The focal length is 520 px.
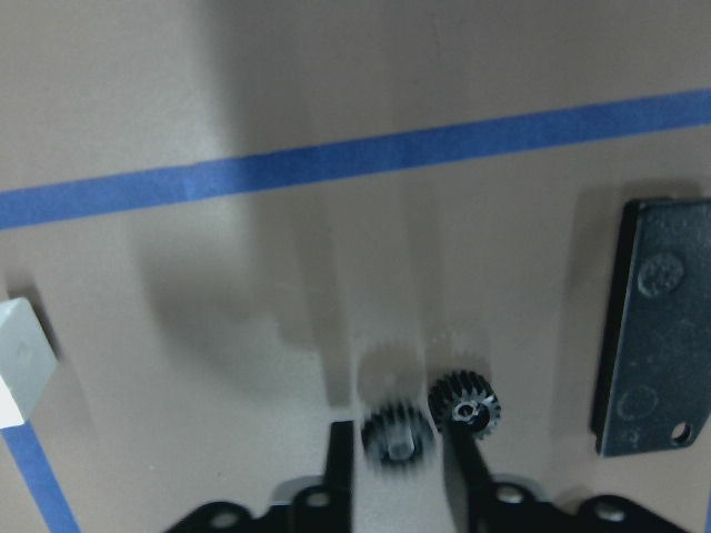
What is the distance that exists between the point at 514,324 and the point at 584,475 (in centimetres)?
7.3

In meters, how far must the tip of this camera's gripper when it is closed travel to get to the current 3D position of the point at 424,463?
0.026

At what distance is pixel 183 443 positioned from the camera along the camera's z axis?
169mm

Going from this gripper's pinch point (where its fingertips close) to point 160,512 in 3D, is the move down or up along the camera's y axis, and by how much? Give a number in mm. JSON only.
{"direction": "down", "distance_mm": 27}

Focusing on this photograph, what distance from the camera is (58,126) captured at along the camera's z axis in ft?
0.428

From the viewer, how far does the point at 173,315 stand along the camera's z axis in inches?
5.99

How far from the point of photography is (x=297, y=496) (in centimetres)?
11.5

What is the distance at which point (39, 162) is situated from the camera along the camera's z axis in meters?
0.133

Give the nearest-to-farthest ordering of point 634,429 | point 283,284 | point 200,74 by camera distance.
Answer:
point 200,74 < point 283,284 < point 634,429

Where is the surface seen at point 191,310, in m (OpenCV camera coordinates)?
(-0.049, 0.012, 0.152)

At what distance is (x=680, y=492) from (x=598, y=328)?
3.46 inches

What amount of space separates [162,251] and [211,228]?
1.6 centimetres

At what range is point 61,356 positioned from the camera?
0.504ft

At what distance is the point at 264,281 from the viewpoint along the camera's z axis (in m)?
0.151

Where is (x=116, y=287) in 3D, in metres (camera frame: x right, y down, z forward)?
(-0.069, 0.005, 0.147)

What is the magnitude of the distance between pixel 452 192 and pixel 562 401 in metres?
0.085

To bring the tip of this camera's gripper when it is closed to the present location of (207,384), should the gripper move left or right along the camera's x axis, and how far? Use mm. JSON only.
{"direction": "left", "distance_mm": 60}

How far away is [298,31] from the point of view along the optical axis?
5.04 inches

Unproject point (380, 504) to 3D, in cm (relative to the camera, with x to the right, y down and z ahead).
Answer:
(0.8, 8.5, 18.6)

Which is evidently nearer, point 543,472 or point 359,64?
point 359,64

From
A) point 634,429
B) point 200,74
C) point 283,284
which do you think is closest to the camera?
point 200,74

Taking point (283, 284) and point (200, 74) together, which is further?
point (283, 284)

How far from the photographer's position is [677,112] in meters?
0.144

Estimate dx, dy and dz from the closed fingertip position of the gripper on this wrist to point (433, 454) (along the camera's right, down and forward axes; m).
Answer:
(0.014, 0.008, 0.020)

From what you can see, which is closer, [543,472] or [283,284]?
[283,284]

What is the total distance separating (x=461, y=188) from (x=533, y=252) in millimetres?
31

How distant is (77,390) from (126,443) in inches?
0.94
